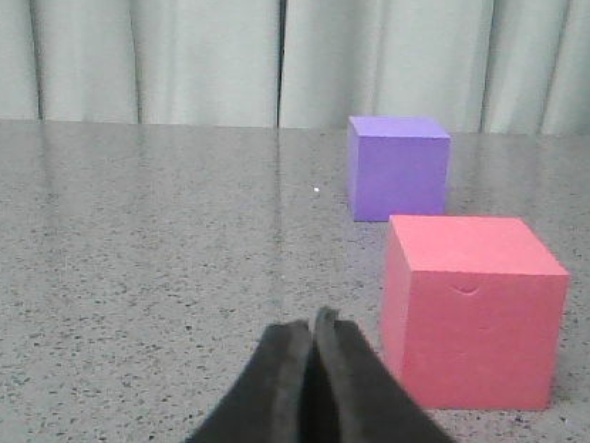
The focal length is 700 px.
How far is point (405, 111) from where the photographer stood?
724 mm

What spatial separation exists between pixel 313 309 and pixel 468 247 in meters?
0.101

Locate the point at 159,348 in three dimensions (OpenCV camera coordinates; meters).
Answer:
(-0.060, 0.056, 0.314)

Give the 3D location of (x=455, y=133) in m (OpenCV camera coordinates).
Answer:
(0.168, -0.092, 0.725)

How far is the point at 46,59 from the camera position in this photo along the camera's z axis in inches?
27.64

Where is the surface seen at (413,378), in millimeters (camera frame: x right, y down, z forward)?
(47, 62, 275)

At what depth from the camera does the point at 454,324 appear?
10.40 inches

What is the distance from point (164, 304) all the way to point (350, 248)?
0.126m

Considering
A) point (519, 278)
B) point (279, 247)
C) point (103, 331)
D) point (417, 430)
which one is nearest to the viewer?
point (417, 430)

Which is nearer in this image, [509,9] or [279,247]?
[279,247]

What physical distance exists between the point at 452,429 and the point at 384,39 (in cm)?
50.7

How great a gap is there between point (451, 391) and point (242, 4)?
0.503m

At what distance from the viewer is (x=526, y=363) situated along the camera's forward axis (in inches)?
10.63

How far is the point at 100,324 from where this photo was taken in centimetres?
33.3

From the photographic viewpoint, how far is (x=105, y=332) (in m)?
0.326

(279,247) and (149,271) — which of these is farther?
(279,247)

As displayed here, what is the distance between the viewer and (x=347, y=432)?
0.083m

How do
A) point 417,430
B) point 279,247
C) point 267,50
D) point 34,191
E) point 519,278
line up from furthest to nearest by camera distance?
point 267,50
point 34,191
point 279,247
point 519,278
point 417,430

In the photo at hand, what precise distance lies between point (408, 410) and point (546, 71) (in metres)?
0.699

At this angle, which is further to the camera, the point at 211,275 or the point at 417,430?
the point at 211,275

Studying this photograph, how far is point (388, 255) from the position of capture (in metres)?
0.307

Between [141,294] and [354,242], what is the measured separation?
0.140 meters

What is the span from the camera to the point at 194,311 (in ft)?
1.138
